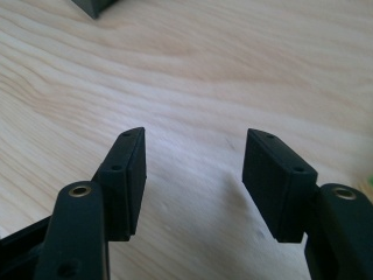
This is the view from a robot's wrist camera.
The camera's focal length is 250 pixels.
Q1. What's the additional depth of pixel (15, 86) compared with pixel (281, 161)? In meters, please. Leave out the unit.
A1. 0.061

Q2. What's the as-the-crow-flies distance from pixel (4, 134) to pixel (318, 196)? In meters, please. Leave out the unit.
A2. 0.140

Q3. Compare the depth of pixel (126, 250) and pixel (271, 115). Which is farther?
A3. pixel (271, 115)

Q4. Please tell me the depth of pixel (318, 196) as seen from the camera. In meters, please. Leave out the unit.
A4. 0.070

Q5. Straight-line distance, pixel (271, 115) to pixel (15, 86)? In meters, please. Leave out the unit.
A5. 0.142

